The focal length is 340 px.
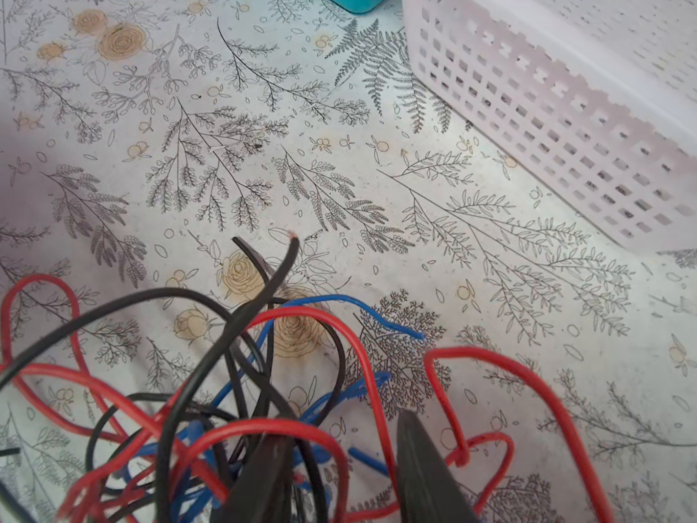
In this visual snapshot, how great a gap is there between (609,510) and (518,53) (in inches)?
8.05

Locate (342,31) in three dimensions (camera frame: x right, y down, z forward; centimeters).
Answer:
(-0.5, -17.8, 27.2)

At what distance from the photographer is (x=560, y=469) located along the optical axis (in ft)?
0.576

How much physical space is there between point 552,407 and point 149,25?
1.255 feet

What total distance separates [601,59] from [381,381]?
0.529 ft

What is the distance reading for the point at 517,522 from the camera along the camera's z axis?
0.169m

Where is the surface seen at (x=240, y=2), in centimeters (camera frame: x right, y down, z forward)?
(-9.4, -21.1, 28.3)

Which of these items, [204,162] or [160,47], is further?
[160,47]

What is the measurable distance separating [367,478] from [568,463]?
0.325 ft

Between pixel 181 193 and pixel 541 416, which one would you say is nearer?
pixel 541 416

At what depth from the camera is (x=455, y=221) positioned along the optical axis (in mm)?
218

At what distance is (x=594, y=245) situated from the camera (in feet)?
0.700

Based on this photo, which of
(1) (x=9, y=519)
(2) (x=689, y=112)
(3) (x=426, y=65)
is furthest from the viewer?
(3) (x=426, y=65)

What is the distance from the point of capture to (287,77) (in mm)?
256

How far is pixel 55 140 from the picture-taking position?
0.769ft

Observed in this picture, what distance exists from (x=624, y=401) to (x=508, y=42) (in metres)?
0.180

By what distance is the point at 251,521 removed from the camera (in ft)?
0.209

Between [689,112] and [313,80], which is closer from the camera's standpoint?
[689,112]

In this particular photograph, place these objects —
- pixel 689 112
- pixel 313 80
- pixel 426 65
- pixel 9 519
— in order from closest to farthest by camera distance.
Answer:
1. pixel 689 112
2. pixel 9 519
3. pixel 426 65
4. pixel 313 80

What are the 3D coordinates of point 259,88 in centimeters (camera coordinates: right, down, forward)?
(-6.7, -12.4, 25.2)

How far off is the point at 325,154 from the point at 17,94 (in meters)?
0.238

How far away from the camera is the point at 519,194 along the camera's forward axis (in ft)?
0.737

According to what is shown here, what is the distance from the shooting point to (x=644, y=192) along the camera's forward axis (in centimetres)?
16.1
